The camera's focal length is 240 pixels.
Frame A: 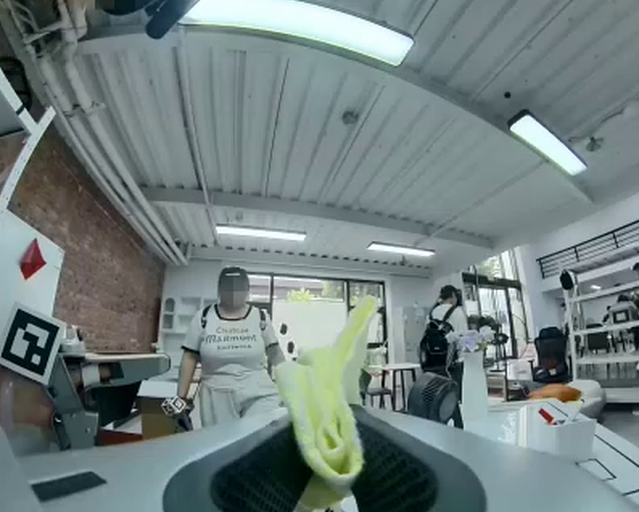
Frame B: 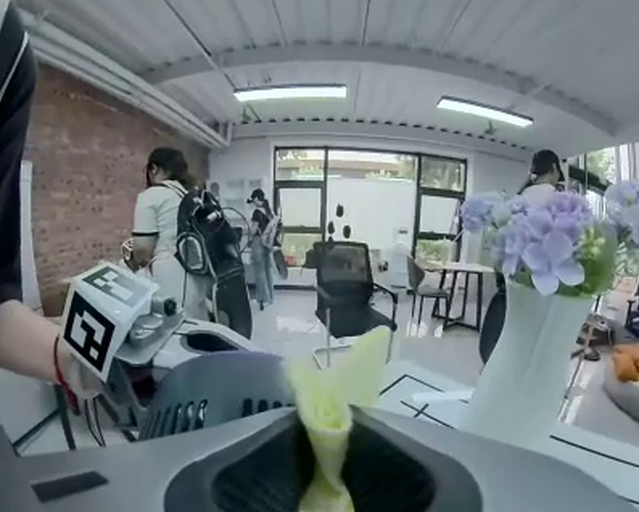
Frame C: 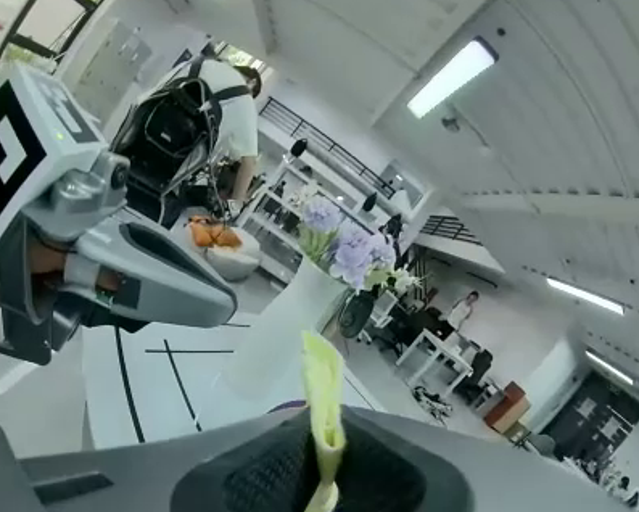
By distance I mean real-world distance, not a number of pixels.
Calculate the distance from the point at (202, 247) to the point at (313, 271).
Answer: approx. 2.41 meters
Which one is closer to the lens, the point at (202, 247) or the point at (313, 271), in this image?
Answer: the point at (313, 271)
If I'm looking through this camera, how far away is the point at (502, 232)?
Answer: approx. 3.52 meters
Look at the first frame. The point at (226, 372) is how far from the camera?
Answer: approx. 1.13 meters
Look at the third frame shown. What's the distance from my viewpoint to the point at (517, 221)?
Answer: approx. 2.93 meters
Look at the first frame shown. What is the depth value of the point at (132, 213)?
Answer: approx. 2.54 meters
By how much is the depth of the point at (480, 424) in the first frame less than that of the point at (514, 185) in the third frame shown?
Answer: 1.86 meters
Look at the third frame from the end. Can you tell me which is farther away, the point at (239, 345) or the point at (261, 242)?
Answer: the point at (261, 242)
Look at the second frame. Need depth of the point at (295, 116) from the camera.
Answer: approx. 3.75 meters
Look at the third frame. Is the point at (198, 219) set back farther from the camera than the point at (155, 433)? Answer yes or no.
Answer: yes
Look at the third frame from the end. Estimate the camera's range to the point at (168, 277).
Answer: approx. 4.14 meters
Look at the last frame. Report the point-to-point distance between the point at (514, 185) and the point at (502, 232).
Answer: approx. 1.37 meters
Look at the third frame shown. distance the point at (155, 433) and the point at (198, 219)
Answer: approx. 2.70 meters
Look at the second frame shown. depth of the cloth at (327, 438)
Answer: approx. 0.07 meters
